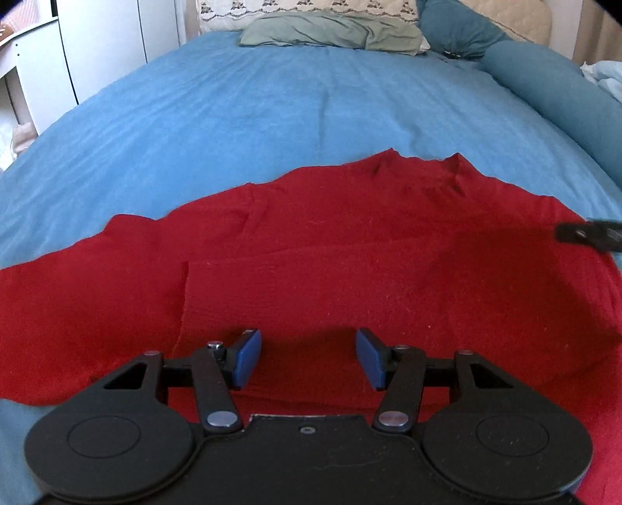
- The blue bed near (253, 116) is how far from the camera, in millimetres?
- ~319 mm
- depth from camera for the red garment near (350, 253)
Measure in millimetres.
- ~182 mm
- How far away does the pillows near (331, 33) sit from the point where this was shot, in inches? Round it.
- ~28 in
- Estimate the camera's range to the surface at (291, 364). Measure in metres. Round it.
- ~0.14 m
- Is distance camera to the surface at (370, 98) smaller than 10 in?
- No
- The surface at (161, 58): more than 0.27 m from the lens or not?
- Yes
